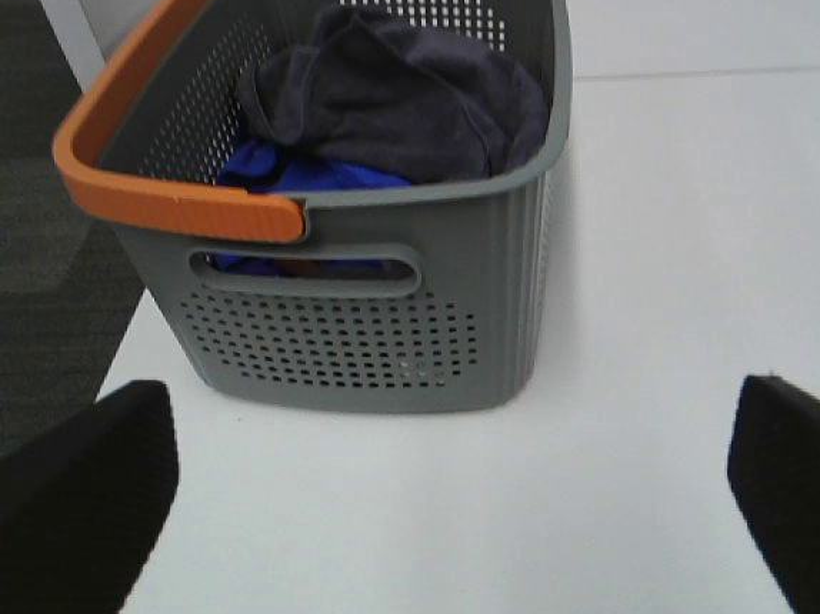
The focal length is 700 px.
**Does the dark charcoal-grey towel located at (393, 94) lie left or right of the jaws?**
That's left.

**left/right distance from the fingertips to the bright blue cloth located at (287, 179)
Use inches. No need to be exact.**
Roughly 5 in to the left.

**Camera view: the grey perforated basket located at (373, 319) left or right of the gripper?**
My answer: left.

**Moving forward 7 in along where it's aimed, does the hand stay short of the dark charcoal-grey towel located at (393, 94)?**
yes

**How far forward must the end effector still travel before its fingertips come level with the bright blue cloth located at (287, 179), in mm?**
About 415 mm, forward only.

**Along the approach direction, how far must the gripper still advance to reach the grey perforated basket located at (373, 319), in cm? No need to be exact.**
Still 24 cm.

